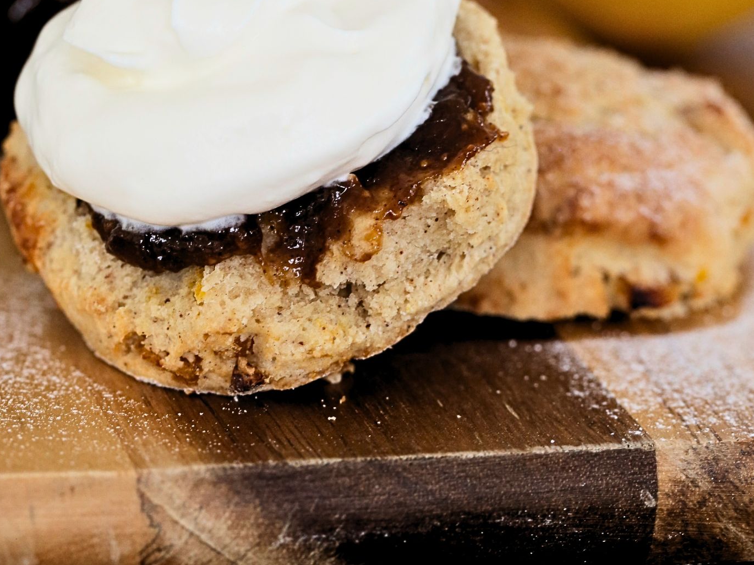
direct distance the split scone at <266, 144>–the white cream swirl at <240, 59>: 1.3 cm.
